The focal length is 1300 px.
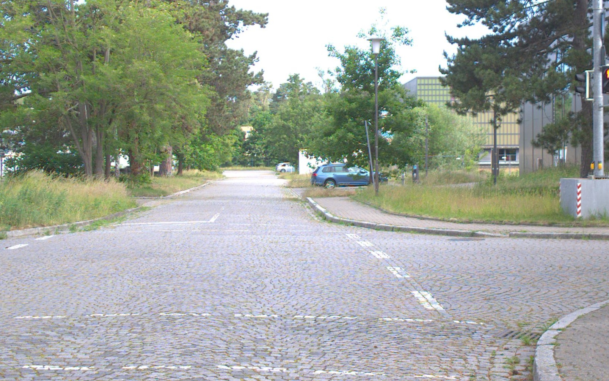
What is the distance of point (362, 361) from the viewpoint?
1016 centimetres

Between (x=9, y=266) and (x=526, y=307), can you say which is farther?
(x=9, y=266)

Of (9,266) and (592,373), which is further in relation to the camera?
(9,266)

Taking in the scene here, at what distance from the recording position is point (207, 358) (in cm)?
1007

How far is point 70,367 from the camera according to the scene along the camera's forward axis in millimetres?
9689

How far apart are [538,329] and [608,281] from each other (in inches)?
171

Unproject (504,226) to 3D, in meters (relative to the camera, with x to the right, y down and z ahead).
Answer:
(4.54, 0.81, 29.51)

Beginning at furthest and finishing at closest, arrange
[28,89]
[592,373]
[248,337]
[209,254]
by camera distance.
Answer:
[28,89]
[209,254]
[248,337]
[592,373]

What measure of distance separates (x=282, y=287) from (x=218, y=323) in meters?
3.29

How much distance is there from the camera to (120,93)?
5677 centimetres

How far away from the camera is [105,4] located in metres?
57.4

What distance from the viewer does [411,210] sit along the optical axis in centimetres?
3455

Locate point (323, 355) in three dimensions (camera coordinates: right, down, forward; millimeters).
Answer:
(150, 1308, 10376)

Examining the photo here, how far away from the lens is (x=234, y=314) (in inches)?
498

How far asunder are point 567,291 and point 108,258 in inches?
299

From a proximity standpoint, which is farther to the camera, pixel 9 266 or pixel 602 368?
pixel 9 266

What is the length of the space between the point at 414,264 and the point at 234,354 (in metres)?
8.38

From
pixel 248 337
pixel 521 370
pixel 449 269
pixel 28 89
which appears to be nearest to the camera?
pixel 521 370

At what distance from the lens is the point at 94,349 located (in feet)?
34.3

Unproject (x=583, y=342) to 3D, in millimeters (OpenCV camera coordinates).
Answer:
(2295, 1241, 10720)

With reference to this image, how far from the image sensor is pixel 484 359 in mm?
10481

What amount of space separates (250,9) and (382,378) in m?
62.1

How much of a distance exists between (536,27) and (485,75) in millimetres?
2683
